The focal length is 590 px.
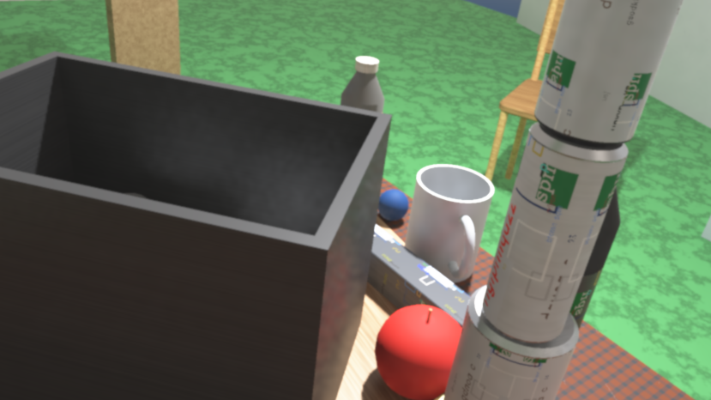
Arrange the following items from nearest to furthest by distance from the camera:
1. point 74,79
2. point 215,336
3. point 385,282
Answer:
point 215,336 < point 74,79 < point 385,282

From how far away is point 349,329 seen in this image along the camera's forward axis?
0.490 m

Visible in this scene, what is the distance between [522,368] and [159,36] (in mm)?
2011

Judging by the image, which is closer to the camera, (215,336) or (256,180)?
(215,336)

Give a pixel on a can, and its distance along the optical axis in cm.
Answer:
[505, 366], 37.6 cm

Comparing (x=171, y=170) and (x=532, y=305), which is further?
(x=171, y=170)

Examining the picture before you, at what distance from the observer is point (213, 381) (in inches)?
14.59

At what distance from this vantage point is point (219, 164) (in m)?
0.522

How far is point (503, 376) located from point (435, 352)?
9.6 cm

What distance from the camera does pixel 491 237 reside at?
7.237 feet

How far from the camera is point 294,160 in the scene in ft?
1.652

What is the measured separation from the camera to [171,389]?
1.256 ft

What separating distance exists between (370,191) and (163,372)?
0.186 meters

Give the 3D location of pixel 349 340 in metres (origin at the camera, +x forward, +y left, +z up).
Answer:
(0.509, 0.005, -0.120)

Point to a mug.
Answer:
(448, 219)

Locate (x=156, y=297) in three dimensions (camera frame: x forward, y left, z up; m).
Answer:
(0.347, 0.116, -0.057)

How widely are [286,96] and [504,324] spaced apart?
0.249m

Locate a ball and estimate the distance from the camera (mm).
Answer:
(393, 204), 731 mm

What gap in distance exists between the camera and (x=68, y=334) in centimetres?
37.9

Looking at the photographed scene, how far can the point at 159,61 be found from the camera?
2.130 metres
